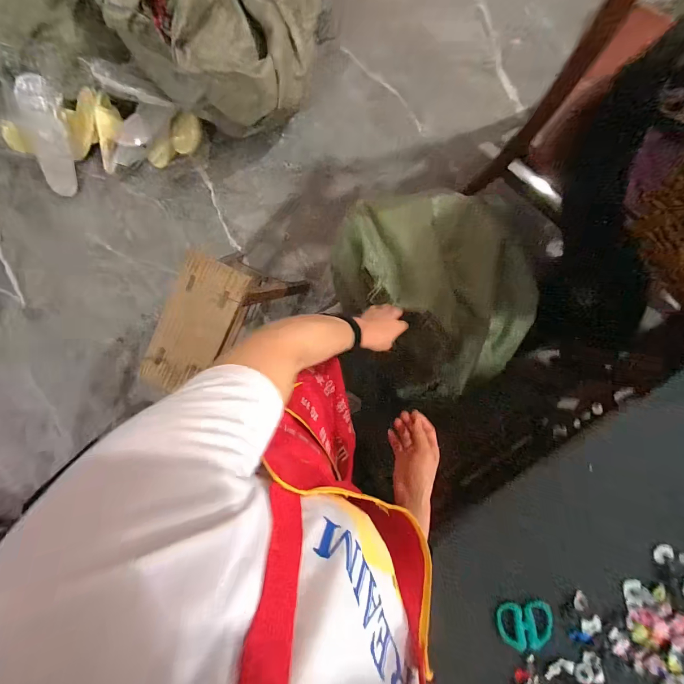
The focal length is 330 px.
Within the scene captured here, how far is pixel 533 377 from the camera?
81.4 centimetres

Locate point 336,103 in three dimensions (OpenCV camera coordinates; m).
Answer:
(-0.019, -0.836, 1.144)

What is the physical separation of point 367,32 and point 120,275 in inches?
50.40

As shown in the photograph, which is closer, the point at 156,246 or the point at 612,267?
the point at 612,267

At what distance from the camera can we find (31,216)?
1272 mm

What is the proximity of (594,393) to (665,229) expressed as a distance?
0.339 meters

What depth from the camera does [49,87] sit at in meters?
0.995

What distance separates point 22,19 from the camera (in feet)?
3.036

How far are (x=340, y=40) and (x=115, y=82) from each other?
2.456ft

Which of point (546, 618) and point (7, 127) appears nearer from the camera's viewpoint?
point (546, 618)

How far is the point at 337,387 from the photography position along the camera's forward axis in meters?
0.774

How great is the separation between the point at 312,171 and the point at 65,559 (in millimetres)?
1326

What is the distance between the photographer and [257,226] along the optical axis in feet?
4.056

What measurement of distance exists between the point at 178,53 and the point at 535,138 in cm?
87.0

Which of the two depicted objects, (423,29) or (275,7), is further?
(423,29)

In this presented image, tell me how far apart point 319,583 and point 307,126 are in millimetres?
1343

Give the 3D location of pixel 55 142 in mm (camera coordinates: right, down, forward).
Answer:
(-955, -665, 1087)

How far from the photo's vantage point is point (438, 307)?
2.673ft

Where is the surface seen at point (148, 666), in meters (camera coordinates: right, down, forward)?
(-0.061, 0.102, 0.103)

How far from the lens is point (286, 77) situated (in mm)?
883

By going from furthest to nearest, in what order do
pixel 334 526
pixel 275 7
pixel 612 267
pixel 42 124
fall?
1. pixel 42 124
2. pixel 275 7
3. pixel 612 267
4. pixel 334 526

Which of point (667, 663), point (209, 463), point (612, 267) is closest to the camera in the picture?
point (209, 463)

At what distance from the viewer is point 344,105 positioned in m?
1.142
